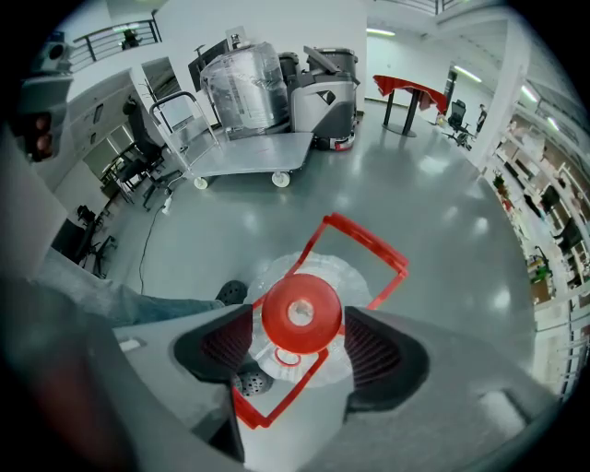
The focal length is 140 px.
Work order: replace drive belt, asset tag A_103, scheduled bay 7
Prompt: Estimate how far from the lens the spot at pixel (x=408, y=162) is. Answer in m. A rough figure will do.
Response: approx. 1.04m

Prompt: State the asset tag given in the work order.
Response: A_103

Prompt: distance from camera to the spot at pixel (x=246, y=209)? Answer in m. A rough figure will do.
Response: approx. 0.91m

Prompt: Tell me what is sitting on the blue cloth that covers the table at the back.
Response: The cloth is red, not blue.

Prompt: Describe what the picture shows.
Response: A fisheye view of a bright office with a glossy grey floor, where a gripper holds a clear container with a round red top and red handles, with a platform cart and bulky grey machines behind it.

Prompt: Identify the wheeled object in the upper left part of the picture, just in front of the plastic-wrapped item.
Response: It is a flat grey platform cart with a push handle.

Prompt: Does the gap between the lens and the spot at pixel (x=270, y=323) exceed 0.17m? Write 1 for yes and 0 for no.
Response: 0

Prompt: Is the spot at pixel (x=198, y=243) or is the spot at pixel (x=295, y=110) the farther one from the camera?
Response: the spot at pixel (x=295, y=110)

